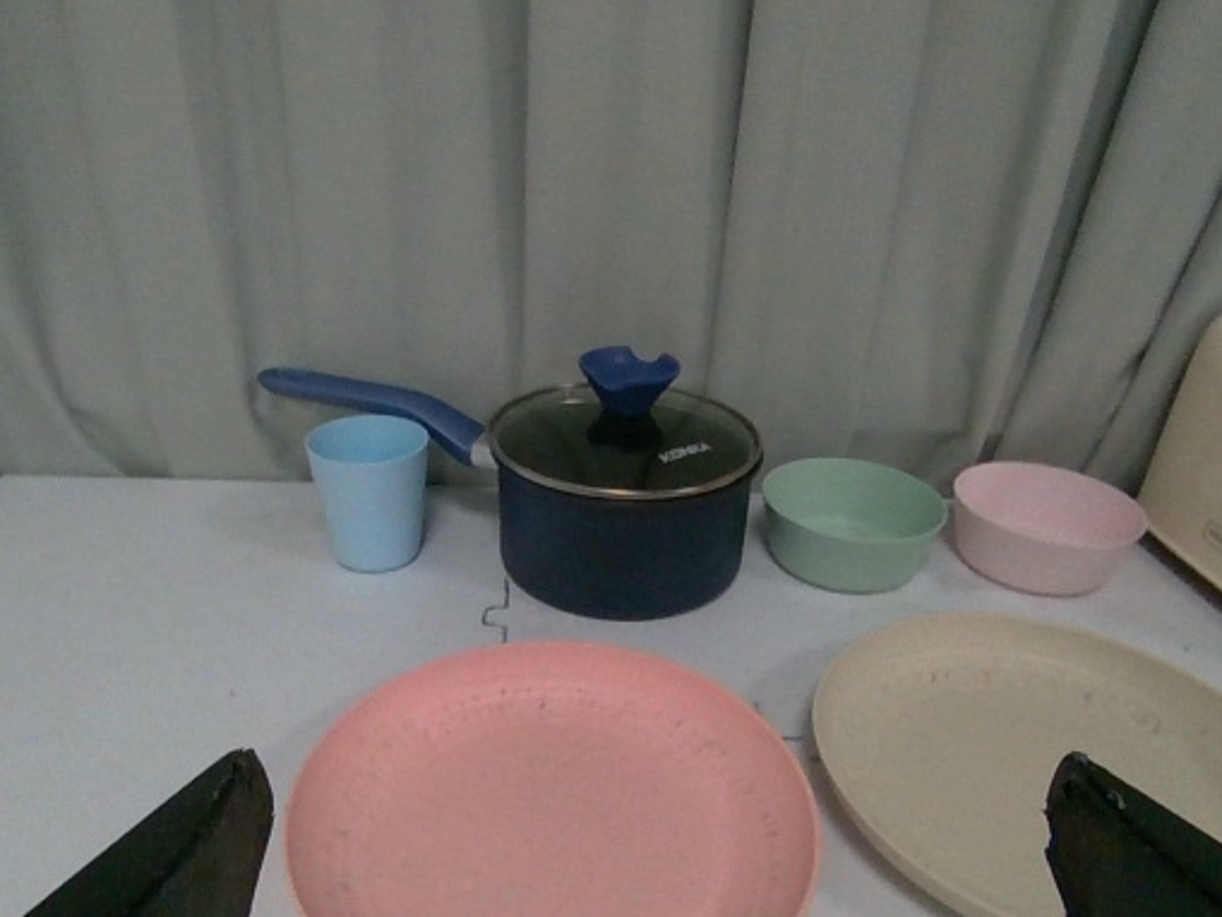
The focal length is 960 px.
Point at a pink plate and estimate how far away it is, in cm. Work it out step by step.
Position in the image: (555, 838)
Edges: (286, 847), (817, 847)
Apparent size = 817 - 286 = 531 px
Actual size ≈ 21.8 cm
Depth = focal length · actual size / apparent size = 960 · 21.8 / 531 = 39.4 cm
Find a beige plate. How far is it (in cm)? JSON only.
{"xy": [949, 714], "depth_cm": 50.3}
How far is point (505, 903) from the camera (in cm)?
39.9
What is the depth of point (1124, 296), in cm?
62.4
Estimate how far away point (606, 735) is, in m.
0.487
